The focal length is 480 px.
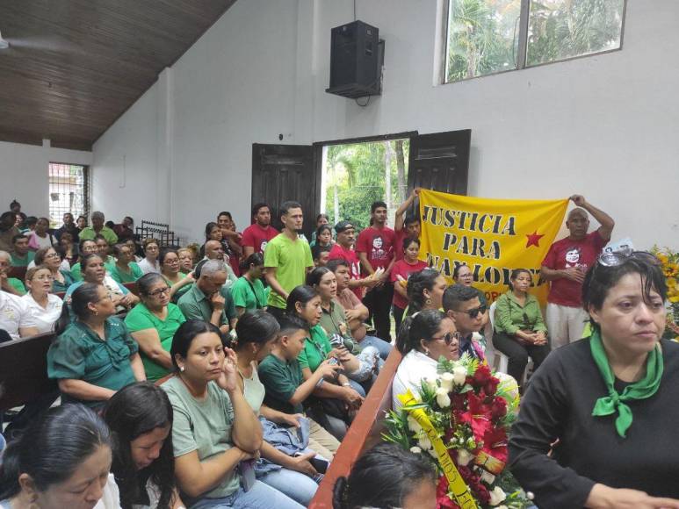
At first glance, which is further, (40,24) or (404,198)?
(40,24)

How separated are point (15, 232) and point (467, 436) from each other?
7575 mm

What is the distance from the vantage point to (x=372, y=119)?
22.4 feet

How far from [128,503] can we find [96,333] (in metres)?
1.28

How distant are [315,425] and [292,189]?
520 centimetres

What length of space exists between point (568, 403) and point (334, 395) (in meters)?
1.98

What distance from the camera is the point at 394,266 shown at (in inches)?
196

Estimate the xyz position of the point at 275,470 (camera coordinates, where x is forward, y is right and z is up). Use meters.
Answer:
(2.29, -0.30, -1.03)

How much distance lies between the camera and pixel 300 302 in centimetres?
322

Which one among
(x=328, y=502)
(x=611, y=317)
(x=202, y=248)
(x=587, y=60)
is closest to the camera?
(x=611, y=317)

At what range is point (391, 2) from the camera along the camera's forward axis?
655cm

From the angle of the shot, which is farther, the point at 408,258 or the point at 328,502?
the point at 408,258

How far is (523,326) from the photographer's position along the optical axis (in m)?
4.41

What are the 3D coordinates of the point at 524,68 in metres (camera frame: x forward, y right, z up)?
(5.31, 2.04, 2.04)

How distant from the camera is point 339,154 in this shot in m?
8.10

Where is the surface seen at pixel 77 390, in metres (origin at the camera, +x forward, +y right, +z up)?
(2.47, -1.34, -0.70)

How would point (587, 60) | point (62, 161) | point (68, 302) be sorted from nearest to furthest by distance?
point (68, 302), point (587, 60), point (62, 161)

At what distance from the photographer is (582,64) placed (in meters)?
4.89

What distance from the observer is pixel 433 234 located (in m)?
5.47

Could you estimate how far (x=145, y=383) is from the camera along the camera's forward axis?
1.69m

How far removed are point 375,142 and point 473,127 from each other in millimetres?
1728

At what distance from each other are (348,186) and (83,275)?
15.9 feet

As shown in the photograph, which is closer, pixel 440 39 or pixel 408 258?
pixel 408 258
